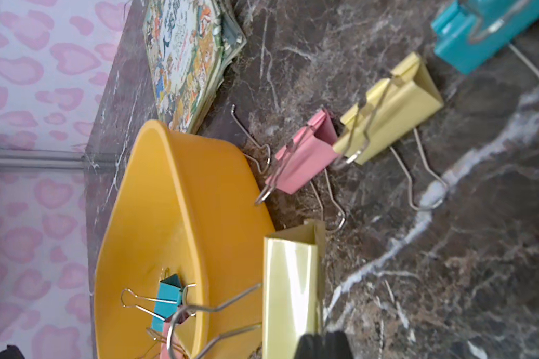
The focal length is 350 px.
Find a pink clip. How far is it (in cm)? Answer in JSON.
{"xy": [315, 155], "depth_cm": 19.0}
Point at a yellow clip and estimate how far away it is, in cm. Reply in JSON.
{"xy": [294, 248], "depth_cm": 9.3}
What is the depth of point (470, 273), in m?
0.140
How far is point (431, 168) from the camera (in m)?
0.154
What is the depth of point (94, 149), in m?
0.725
